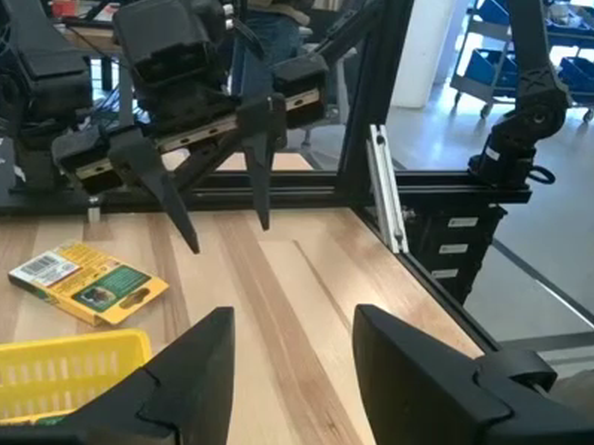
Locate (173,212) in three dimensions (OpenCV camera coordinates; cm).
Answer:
(-7.7, -0.6, 29.6)

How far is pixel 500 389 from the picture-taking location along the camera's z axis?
0.226ft

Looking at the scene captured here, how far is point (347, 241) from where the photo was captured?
54.2 cm

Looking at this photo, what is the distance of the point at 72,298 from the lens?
368mm

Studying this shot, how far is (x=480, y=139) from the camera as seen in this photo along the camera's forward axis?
12.949 feet

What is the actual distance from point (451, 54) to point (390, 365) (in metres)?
4.963

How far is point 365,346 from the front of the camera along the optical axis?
0.098 m

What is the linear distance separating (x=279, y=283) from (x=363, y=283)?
84 mm

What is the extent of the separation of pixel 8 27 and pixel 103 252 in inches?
8.69

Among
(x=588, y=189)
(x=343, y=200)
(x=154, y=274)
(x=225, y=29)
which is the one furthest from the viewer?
(x=588, y=189)

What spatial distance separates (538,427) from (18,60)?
0.480m

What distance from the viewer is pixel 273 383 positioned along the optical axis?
33.9 centimetres

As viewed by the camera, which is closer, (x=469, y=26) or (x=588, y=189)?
(x=588, y=189)

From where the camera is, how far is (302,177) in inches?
24.93

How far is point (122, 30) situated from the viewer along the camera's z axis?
263mm

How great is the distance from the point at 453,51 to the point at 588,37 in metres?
1.417

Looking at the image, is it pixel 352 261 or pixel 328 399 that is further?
pixel 352 261

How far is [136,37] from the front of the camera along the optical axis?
26.2cm

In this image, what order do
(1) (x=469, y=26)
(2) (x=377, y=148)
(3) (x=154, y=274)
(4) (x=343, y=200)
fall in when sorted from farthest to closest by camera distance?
1. (1) (x=469, y=26)
2. (4) (x=343, y=200)
3. (2) (x=377, y=148)
4. (3) (x=154, y=274)

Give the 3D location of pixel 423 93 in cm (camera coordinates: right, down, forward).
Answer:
(108.6, -112.0, 433.3)

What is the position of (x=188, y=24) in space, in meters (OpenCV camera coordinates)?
(-0.060, -0.109, 0.264)

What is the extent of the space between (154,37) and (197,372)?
0.238m

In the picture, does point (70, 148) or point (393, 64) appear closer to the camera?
point (70, 148)
